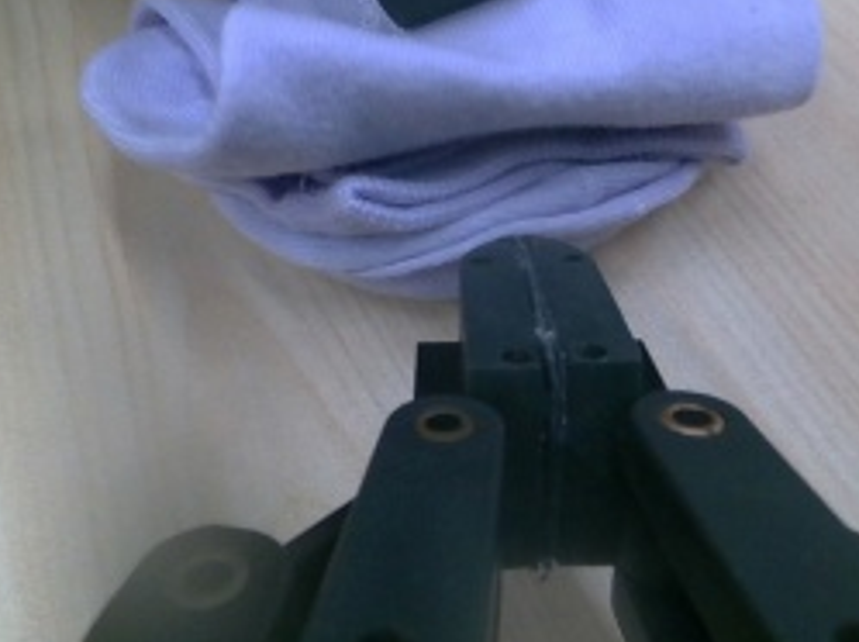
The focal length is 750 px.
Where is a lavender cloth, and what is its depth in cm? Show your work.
Position in the image: (388, 146)
Opposite edges: (106, 133), (806, 98)
Apparent span = sqrt((806 - 106)**2 + (133 - 98)**2) = 701 px
Real span ~ 9.5 cm
Depth = focal length * real span / apparent span = 750 * 9.5 / 701 = 10.2 cm
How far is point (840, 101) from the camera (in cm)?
13.4
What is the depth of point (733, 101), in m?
0.107
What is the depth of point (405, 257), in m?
0.111
